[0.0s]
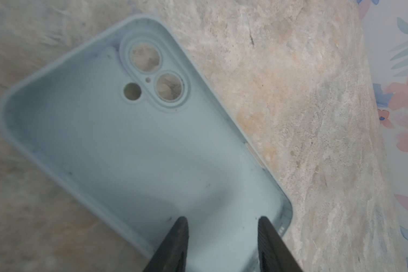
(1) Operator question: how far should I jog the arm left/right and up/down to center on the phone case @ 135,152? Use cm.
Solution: 4.2 centimetres to the left, 3.4 centimetres up
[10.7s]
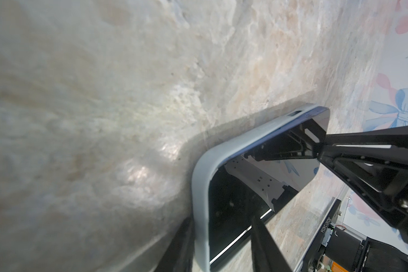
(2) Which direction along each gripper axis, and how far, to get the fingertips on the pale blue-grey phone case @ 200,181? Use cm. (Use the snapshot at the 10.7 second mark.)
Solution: 0.9 centimetres to the left, 2.8 centimetres up, 0.2 centimetres forward
